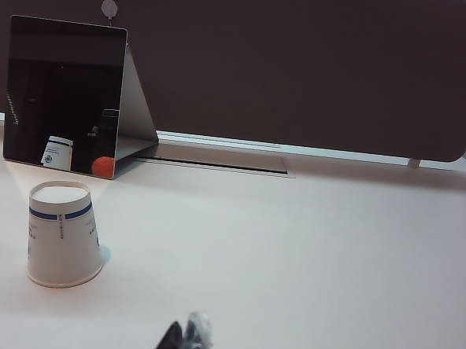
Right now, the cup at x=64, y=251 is 279 mm from the gripper tips.
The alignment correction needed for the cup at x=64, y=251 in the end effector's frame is 140 mm to the left and 146 mm down.
